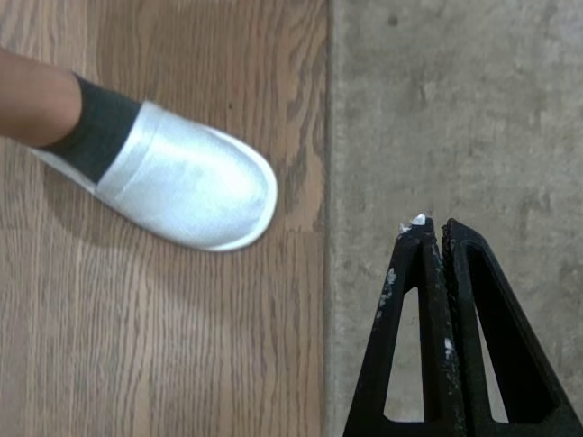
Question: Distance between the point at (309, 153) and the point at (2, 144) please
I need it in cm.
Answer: Around 30.3 cm

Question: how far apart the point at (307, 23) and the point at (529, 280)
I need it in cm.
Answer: Around 32.7 cm

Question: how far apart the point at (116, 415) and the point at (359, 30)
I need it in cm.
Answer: Around 44.5 cm

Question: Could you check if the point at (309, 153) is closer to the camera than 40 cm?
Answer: No

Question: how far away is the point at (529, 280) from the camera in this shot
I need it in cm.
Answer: Around 52.9 cm

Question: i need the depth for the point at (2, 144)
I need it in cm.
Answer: Around 63.6 cm

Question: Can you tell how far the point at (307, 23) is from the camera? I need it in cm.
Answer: Around 59.1 cm

